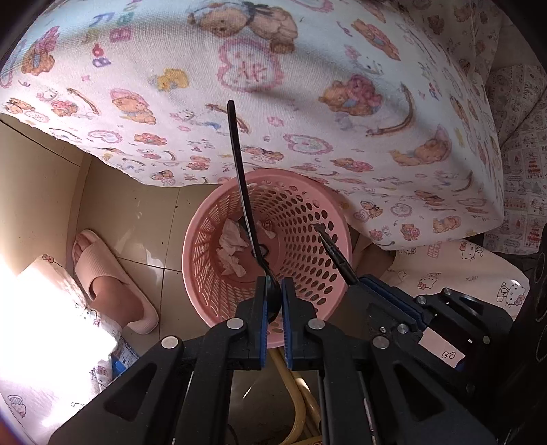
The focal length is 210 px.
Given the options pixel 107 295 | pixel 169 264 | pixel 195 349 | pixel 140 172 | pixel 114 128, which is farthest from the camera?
pixel 169 264

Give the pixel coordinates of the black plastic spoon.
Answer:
(241,181)

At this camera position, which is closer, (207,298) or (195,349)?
(195,349)

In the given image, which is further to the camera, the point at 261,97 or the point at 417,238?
the point at 417,238

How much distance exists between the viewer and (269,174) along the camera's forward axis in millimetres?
266

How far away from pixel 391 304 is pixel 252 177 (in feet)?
0.697

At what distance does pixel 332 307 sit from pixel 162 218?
0.381 meters

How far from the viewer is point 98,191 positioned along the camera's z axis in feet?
1.183

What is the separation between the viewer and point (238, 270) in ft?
1.486

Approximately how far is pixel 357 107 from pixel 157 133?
0.138 metres

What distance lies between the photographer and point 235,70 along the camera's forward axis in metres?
0.060

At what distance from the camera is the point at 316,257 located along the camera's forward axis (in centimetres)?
38.0

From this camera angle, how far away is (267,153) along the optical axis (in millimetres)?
166

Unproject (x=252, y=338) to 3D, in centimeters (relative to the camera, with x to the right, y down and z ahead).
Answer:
(-0.8, 4.3, 7.5)

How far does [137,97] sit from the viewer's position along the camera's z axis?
0.244ft

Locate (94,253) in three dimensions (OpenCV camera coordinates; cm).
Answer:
(-37.1, 5.2, 31.9)

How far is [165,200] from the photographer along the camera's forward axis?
0.417m

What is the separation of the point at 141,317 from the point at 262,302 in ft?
1.397
